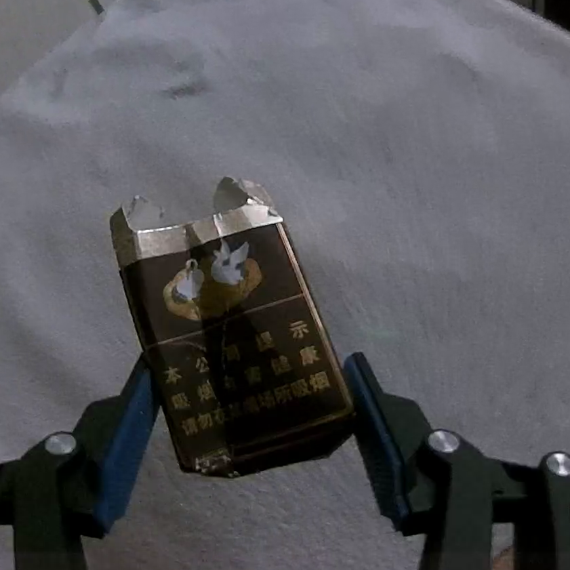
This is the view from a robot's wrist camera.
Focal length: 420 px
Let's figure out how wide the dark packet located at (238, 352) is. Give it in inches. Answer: Probably around 1.8 in.
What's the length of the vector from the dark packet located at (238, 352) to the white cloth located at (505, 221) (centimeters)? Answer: Around 13.1 cm.
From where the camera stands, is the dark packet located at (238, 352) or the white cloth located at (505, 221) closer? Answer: The dark packet is closest.
